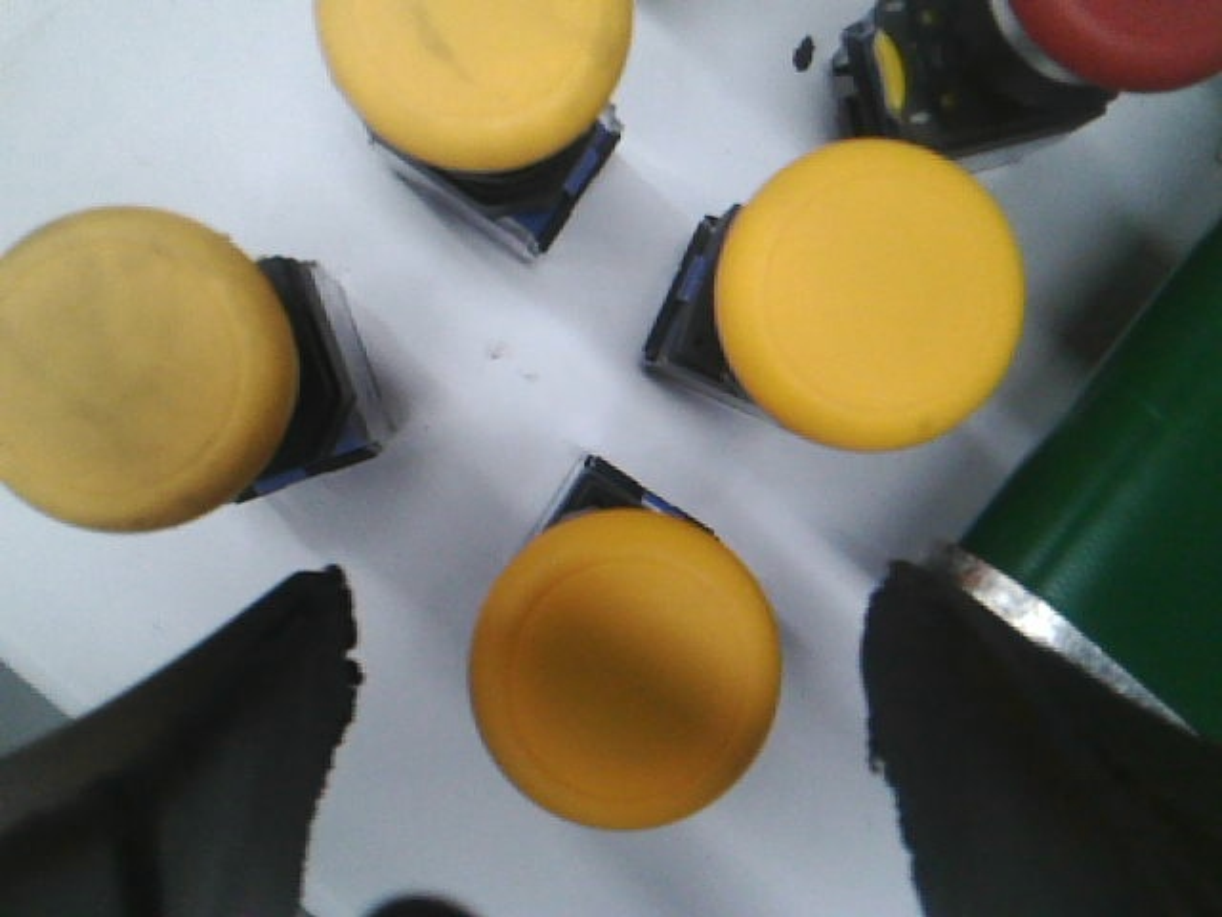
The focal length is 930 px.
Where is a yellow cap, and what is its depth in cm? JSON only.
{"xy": [625, 650], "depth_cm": 11.2}
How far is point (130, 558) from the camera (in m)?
0.18
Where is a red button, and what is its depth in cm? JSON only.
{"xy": [1142, 46], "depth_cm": 11.6}
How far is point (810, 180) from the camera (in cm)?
11.4
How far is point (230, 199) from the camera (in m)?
0.18
